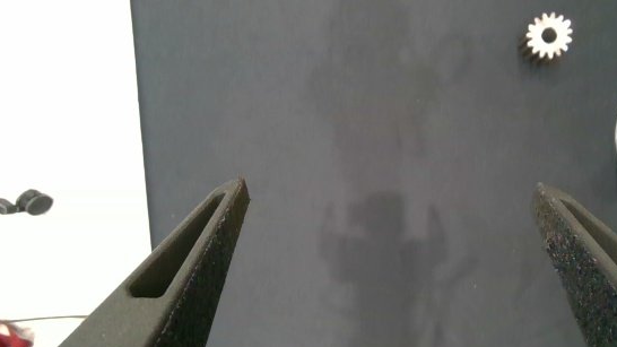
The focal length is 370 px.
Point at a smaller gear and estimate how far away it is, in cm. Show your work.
Pixel: (544, 44)
Endpoints: (527, 29), (568, 47)
Apparent size = √((568 − 527)² + (47 − 29)²) = 45 px
Actual size ≈ 4.1 cm
Depth = focal length × actual size / apparent size = 370 × 4.1 / 45 = 33.7 cm
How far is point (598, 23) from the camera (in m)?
0.37
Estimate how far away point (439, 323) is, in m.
0.40
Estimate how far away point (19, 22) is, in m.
0.41
